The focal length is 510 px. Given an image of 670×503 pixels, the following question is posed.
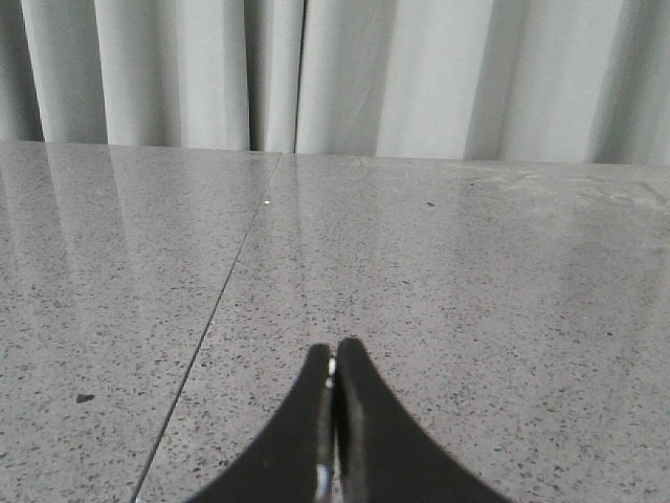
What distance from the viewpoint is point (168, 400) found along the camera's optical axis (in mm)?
242

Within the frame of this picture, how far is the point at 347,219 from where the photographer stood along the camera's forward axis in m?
0.469

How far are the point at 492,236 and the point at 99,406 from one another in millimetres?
330

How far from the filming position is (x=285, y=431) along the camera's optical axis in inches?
3.06

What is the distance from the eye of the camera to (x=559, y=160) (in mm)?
702

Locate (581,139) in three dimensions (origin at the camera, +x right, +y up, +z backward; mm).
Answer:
(330, 131, -686)

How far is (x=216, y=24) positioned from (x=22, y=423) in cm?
52.3

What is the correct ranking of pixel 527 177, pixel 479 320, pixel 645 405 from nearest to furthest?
1. pixel 645 405
2. pixel 479 320
3. pixel 527 177

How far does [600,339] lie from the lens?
303 millimetres

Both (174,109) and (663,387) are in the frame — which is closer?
(663,387)

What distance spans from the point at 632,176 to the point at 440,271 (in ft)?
1.366

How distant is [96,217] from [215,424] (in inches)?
11.36

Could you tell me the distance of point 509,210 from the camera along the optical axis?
20.12 inches

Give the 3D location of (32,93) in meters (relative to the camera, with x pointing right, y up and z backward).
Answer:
(-0.405, 0.197, -0.704)

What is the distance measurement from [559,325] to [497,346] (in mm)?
51

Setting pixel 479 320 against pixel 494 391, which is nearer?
pixel 494 391

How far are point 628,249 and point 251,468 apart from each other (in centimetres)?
44.3

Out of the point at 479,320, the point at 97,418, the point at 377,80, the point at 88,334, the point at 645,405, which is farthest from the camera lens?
the point at 377,80

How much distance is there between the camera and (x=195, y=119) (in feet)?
2.242

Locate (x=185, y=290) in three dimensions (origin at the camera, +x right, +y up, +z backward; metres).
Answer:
(-0.095, -0.034, -0.338)

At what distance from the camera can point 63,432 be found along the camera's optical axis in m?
0.221

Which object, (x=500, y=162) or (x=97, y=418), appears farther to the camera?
(x=500, y=162)

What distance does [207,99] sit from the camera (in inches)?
26.26
